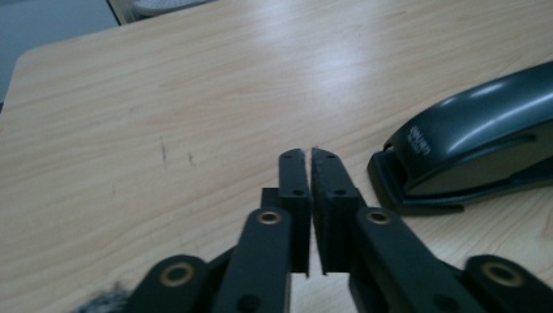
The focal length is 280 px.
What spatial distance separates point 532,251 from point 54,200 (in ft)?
1.094

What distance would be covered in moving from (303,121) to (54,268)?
0.212m

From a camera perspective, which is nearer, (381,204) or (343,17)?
(381,204)

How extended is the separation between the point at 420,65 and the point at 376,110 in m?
0.088

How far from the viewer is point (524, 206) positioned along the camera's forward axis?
187 mm

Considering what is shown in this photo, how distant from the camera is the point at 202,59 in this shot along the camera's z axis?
13.20 inches

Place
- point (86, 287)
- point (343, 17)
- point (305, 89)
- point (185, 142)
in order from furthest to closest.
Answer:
point (343, 17)
point (305, 89)
point (185, 142)
point (86, 287)

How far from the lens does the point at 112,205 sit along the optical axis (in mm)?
213

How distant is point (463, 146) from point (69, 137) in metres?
0.318

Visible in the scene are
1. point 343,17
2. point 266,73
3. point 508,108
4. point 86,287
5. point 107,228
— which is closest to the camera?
point 508,108

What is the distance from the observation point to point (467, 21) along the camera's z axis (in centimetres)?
34.4

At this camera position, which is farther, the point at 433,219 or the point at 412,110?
the point at 412,110

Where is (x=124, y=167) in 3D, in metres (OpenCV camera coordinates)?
(-0.128, 0.009, 0.236)

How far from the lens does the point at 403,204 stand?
7.04 inches

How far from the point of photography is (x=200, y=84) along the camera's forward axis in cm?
30.4

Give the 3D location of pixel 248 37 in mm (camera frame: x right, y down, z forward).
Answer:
(-37, -152, 360)

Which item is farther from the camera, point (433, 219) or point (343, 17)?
point (343, 17)

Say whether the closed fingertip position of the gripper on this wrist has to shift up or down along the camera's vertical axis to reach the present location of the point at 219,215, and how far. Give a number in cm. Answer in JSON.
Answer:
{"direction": "down", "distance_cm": 3.5}

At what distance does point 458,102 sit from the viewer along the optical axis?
16.1 cm

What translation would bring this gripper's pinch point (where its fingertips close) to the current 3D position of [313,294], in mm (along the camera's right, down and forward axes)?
(12, 72, 50)

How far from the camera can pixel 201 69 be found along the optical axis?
321 millimetres

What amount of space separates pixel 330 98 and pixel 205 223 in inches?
6.38

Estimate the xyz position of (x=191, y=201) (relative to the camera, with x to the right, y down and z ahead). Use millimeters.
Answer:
(-64, 33, 210)

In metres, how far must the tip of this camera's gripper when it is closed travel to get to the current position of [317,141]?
0.129

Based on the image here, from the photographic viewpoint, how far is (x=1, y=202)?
0.732 ft

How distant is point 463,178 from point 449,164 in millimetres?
19

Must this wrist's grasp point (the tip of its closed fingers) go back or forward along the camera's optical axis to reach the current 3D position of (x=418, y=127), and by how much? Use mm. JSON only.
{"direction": "forward", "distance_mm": 54}
